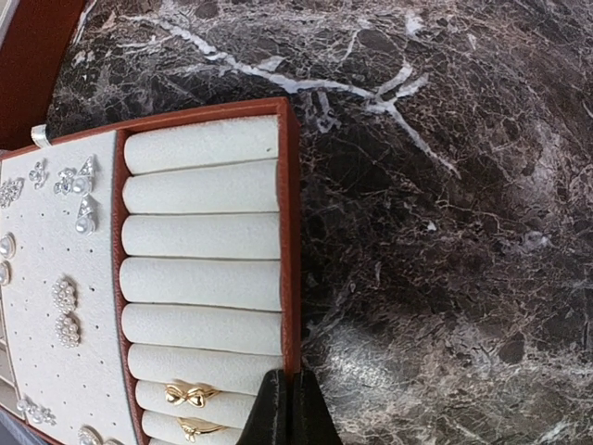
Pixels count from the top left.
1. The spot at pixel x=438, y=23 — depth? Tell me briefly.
Looks like 124 mm.
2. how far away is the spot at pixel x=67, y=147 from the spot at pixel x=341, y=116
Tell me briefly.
roughly 119 mm
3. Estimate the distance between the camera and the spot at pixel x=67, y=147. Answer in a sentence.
Its depth is about 103 mm.
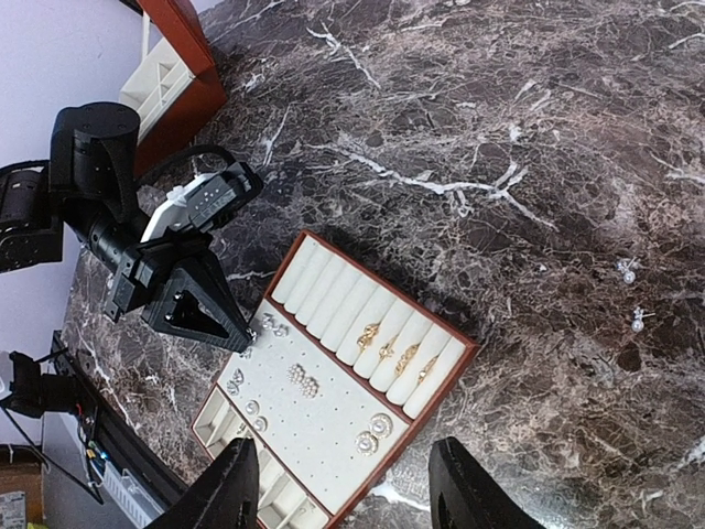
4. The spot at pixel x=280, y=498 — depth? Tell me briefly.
Looks like 243 mm.
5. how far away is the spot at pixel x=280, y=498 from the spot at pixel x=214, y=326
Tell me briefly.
roughly 142 mm
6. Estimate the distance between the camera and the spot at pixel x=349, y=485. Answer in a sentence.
Its depth is about 218 mm.
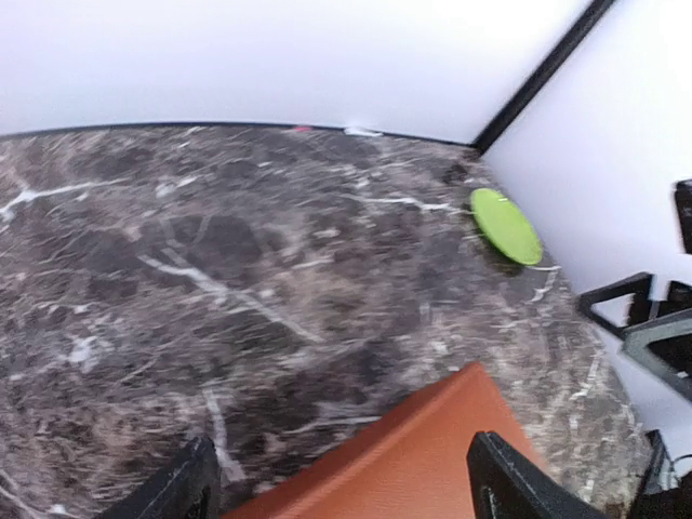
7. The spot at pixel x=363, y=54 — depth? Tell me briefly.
Looks like 445 mm.
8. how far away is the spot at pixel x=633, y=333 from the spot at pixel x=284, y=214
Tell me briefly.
roughly 338 mm
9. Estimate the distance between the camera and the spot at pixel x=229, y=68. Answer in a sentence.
Its depth is about 379 mm.
